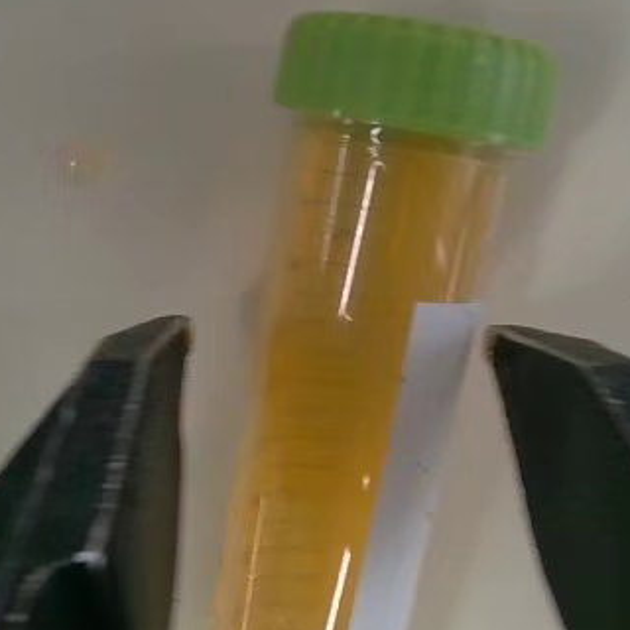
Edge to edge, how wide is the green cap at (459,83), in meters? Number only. 0.012
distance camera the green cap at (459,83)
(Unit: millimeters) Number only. 88
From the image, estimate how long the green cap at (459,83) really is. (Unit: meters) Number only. 0.033
